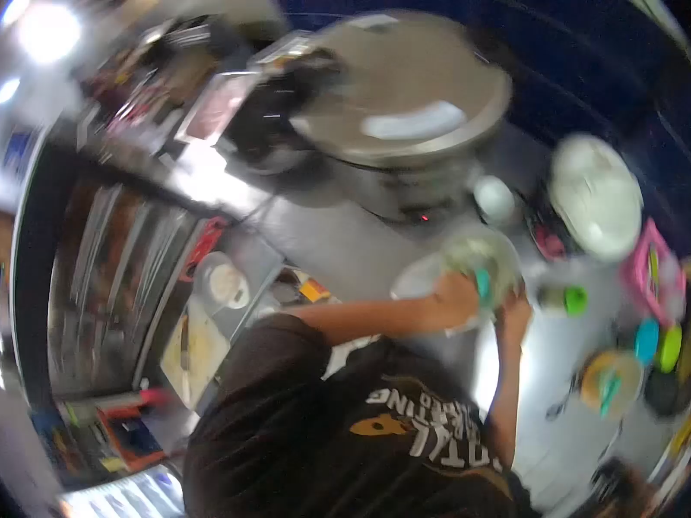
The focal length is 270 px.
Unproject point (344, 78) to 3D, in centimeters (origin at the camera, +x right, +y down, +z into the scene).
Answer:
(-0.2, -29.4, 36.3)

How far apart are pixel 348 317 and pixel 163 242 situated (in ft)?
2.11

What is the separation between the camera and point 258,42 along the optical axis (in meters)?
0.91

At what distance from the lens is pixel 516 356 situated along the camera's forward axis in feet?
1.22

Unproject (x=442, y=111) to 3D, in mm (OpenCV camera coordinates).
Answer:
(127, -192, 293)

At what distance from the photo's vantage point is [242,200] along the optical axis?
797 mm

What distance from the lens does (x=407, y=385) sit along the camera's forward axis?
33.7 centimetres

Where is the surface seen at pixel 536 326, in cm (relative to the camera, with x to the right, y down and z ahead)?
(48.3, 17.0, 52.9)

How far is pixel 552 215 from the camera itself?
1.295 ft

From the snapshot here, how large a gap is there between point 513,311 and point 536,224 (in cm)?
24.0

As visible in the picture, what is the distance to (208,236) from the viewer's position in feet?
2.41

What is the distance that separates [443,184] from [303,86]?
30.3 cm

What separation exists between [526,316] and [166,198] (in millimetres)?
922

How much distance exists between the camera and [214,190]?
798 millimetres

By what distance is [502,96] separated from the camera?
0.944 feet

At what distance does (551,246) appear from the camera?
45.7 centimetres
